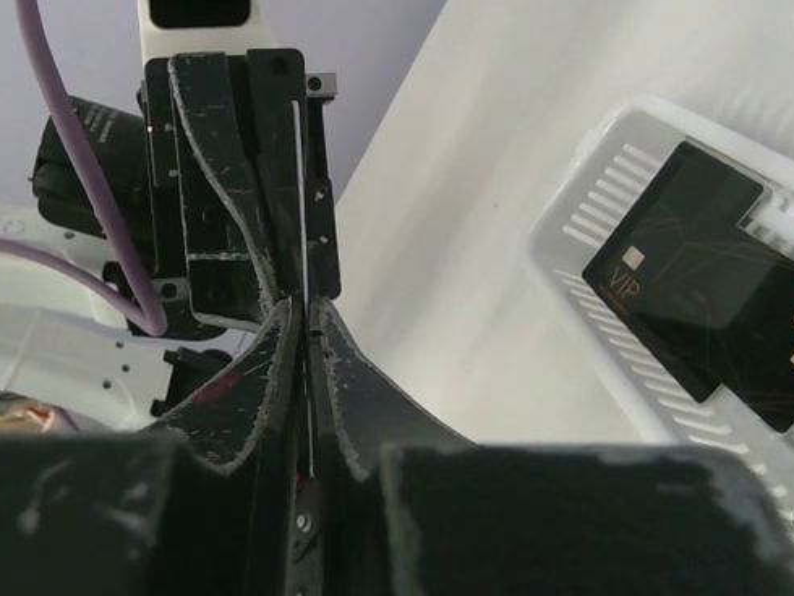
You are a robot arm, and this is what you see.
Someone who gets it wrong says the thin credit card located at 731,313 is on which side of the gripper in the camera view, left or right?
(A) right
(B) left
B

Would cropping away the right half of the photo leave the part of the white basket located at 619,159 in it?
(A) no
(B) yes
A

